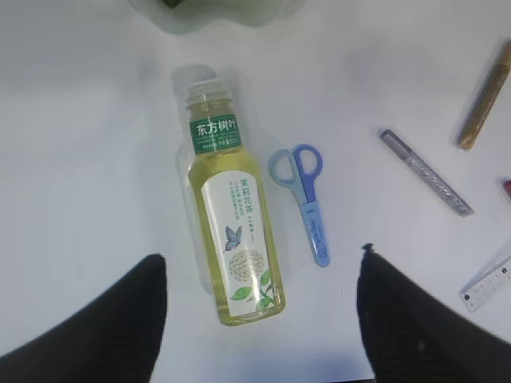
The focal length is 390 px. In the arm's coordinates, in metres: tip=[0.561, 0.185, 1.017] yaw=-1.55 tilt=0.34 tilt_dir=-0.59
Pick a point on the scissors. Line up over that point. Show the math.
Scissors: pixel (300, 183)
Where the gripper would land: (210, 196)
Offset right in the image ~ 0.092 m
Offset up in the image ~ 0.003 m
Image right, in the arm's axes = (cos(yaw), sin(yaw)) = (cos(-1.55), sin(-1.55)) = (0.021, -1.000)
Image up, in the arm's axes = (-sin(yaw), cos(yaw)) = (1.000, 0.021)
Move = offset right * image right + offset up * image up = 0.092 * (0.021, -1.000) + 0.003 * (1.000, 0.021) = (0.005, -0.092) m
Goal = tip + move = (0.561, 0.185) + (0.005, -0.092) = (0.566, 0.093) m
Length of the move = sqrt(0.005**2 + (-0.092)**2) = 0.092 m
Lined up before the move (within 0.02 m)? 0.092 >= 0.02, so no
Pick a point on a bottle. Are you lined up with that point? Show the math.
Bottle: pixel (224, 175)
Where the gripper would land: (210, 196)
Offset right in the image ~ 0.011 m
Offset up in the image ~ 0.017 m
Image right, in the arm's axes = (cos(yaw), sin(yaw)) = (cos(-1.55), sin(-1.55)) = (0.021, -1.000)
Image up, in the arm's axes = (-sin(yaw), cos(yaw)) = (1.000, 0.021)
Move = offset right * image right + offset up * image up = 0.011 * (0.021, -1.000) + 0.017 * (1.000, 0.021) = (0.017, -0.011) m
Goal = tip + move = (0.561, 0.185) + (0.017, -0.011) = (0.578, 0.174) m
Length of the move = sqrt(0.017**2 + (-0.011)**2) = 0.02025 m
Lined up (within 0.02 m)? 0.02025 >= 0.02, so no
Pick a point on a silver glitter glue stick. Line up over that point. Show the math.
Silver glitter glue stick: pixel (394, 143)
Where the gripper would land: (210, 196)
Offset right in the image ~ 0.188 m
Offset up in the image ~ 0.043 m
Image right, in the arm's axes = (cos(yaw), sin(yaw)) = (cos(-1.55), sin(-1.55)) = (0.021, -1.000)
Image up, in the arm's axes = (-sin(yaw), cos(yaw)) = (1.000, 0.021)
Move = offset right * image right + offset up * image up = 0.188 * (0.021, -1.000) + 0.043 * (1.000, 0.021) = (0.047, -0.187) m
Goal = tip + move = (0.561, 0.185) + (0.047, -0.187) = (0.608, -0.002) m
Length of the move = sqrt(0.047**2 + (-0.187)**2) = 0.193 m
Lined up before the move (within 0.02 m)? 0.193 >= 0.02, so no
